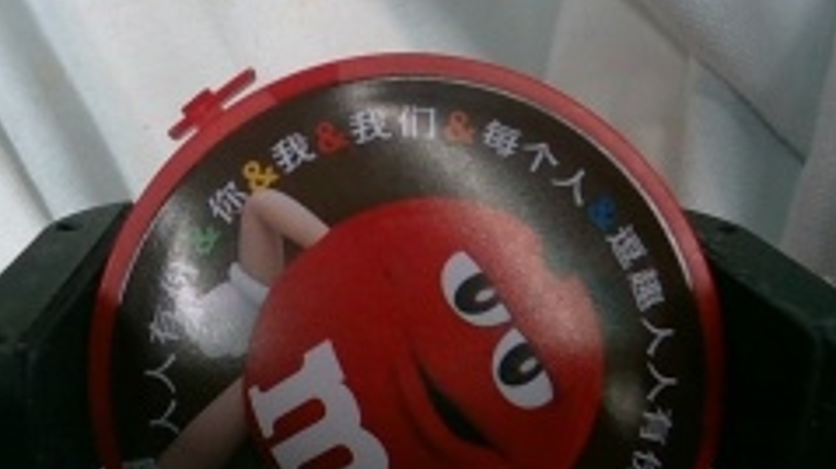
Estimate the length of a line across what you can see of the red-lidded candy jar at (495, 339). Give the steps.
Real span: about 5.4 cm
Edges: (96, 339), (715, 339)
Apparent span = 715 - 96 = 619 px
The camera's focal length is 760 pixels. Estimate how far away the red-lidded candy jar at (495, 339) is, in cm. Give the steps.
Depth = focal length * real span / apparent span = 760 * 5.4 / 619 = 6.6 cm
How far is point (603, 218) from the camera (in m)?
0.07
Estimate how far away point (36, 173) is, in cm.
15.5
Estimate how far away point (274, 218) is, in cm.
6.5
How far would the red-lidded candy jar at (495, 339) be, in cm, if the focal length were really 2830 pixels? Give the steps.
Depth = focal length * real span / apparent span = 2830 * 5.4 / 619 = 24.7 cm
